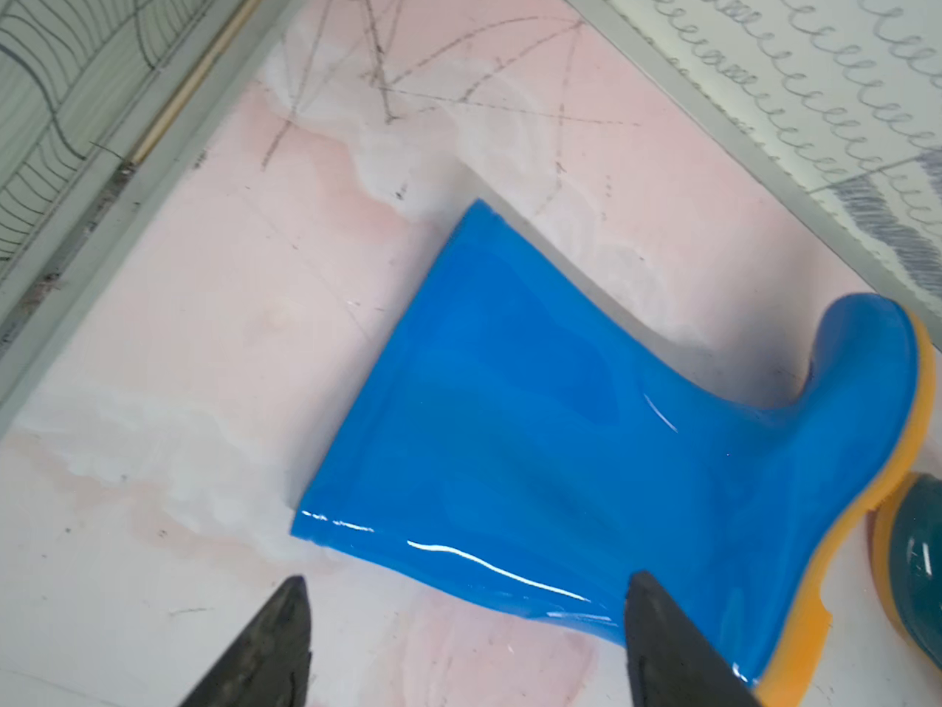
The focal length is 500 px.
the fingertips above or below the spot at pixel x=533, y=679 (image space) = above
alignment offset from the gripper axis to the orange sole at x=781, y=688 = 158 mm right, 179 mm down
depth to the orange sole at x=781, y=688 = 249 mm
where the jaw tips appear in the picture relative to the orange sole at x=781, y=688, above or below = above
